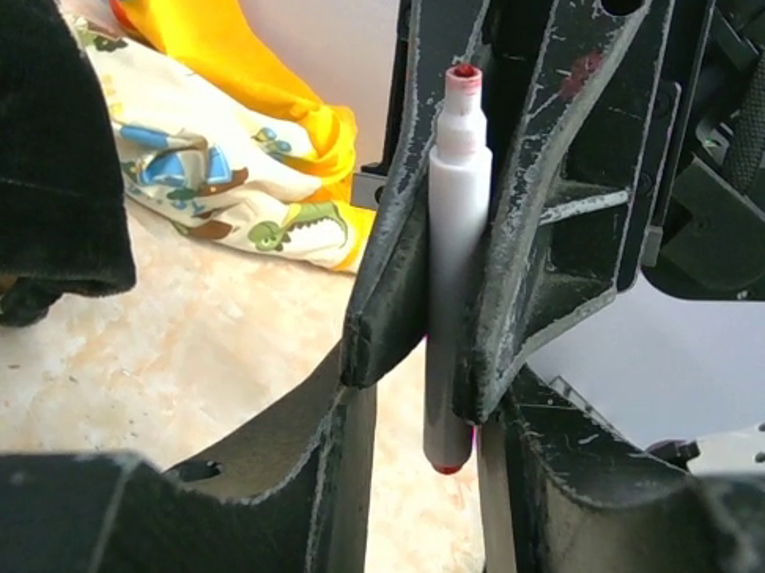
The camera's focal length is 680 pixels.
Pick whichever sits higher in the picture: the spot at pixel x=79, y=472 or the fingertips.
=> the fingertips
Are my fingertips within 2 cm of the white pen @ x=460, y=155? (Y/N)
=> N
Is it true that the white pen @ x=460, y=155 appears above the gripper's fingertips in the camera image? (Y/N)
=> Y
